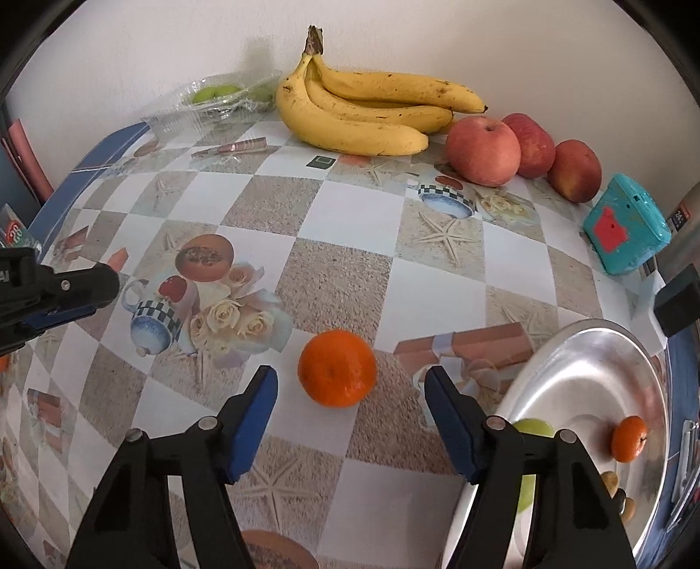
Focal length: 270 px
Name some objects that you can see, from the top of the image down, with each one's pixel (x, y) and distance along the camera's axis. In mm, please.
- yellow banana: [381, 86], 207 mm
- green fruit: [225, 90], 269 mm
- green fruit: [207, 93], 275 mm
- green fruit: [263, 93], 240 mm
- clear plastic fruit container: [195, 107], 208 mm
- yellow banana: [425, 119], 214 mm
- yellow banana: [315, 126], 210 mm
- red peach: [537, 148], 194 mm
- red peach: [484, 150], 178 mm
- green fruit: [534, 426], 96 mm

